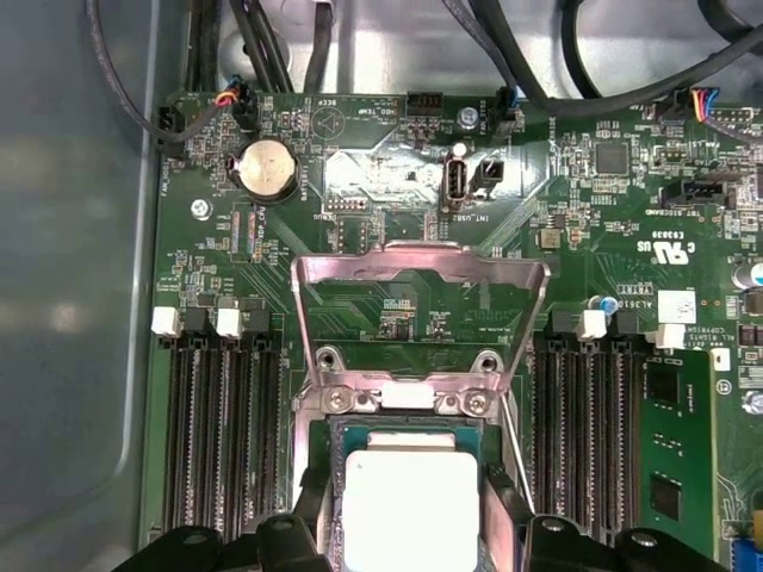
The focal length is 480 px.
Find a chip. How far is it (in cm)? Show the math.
Location: (610, 154)
Edges: (595, 159), (627, 159)
Span in pixels = 627 - 595 = 32 px
Actual span ≈ 1.2 cm
Depth = focal length * actual span / span in pixels = 480 * 1.2 / 32 = 18.0 cm
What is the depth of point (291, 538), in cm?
9.7
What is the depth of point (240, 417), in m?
0.160
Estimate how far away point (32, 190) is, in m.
0.111
